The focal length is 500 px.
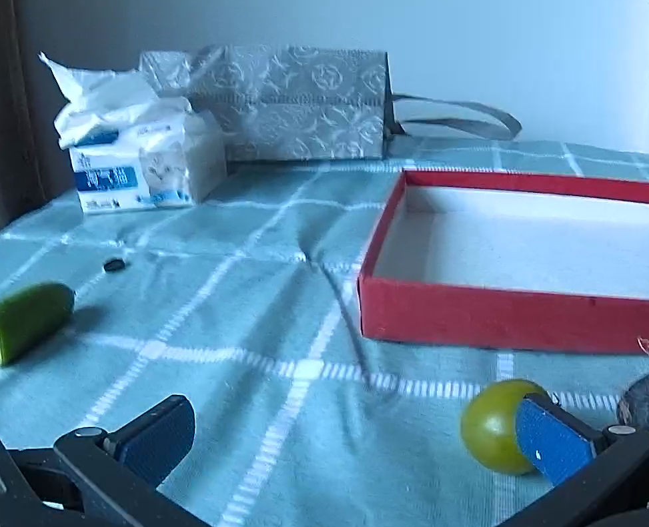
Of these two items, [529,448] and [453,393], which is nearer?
[529,448]

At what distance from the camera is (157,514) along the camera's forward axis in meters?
0.067

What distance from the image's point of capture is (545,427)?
11.2 cm

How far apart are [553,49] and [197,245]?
62.1cm

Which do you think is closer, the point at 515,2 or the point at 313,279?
the point at 313,279

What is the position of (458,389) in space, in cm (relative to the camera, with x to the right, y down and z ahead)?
(5.9, 5.6, 20.9)

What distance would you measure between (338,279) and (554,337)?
134mm

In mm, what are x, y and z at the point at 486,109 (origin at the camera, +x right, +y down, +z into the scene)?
(201, -195, 584)

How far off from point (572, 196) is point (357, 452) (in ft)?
0.948

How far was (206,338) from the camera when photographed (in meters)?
0.258

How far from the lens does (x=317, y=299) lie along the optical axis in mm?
283

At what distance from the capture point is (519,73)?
69.6cm

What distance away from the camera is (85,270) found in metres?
0.342

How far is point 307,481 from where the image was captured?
0.170 metres

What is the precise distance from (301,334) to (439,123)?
17.60 inches

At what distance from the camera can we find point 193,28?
0.809 m

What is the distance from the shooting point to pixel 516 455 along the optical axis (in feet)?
0.497

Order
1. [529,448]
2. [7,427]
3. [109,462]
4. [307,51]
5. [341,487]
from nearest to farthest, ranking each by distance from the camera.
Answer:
[109,462] < [529,448] < [341,487] < [7,427] < [307,51]

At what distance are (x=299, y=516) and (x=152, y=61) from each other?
53.4cm

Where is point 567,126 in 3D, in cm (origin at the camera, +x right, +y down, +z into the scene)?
(38.1, -22.1, 70.5)

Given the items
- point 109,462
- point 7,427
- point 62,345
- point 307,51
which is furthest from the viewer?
point 307,51

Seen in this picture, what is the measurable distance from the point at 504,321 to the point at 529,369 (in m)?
0.026

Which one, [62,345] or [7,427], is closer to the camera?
[7,427]
